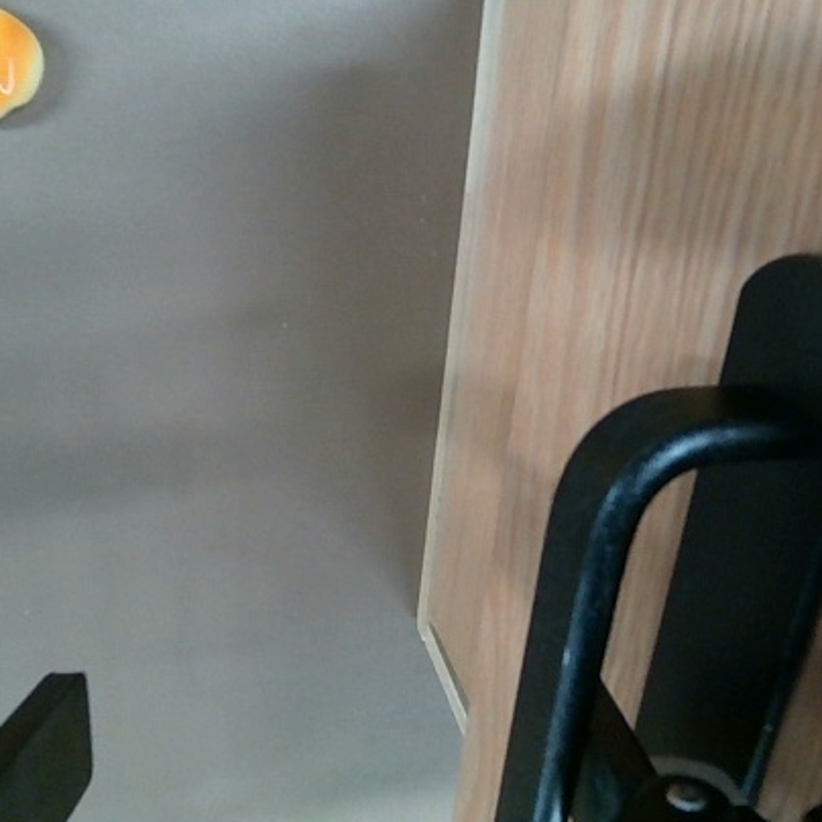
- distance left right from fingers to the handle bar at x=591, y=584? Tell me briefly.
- Should be 4.4 cm right.
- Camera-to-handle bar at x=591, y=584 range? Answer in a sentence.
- That's 11.9 cm.
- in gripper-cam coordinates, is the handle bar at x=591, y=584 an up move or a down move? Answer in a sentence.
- The answer is up.
